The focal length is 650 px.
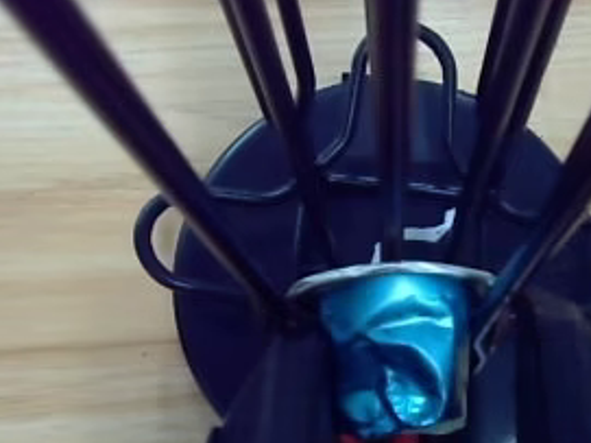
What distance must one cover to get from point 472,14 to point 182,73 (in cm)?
8.5

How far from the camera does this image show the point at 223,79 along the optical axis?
0.199 m

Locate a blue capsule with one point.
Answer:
(397, 348)

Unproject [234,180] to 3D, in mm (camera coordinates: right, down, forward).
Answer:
(-15, -10, 174)

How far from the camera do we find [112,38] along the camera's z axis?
0.207 meters

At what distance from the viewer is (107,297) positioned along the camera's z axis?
0.182 metres

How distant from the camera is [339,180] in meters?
0.170

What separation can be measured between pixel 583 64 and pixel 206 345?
0.136 meters

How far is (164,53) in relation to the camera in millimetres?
204

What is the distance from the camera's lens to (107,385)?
0.572 feet

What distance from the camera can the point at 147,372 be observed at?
0.572 ft

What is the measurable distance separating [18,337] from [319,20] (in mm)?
119

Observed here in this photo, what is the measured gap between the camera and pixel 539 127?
18.6 cm

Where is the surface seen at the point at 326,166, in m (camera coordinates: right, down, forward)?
(0.008, -0.014, 0.172)
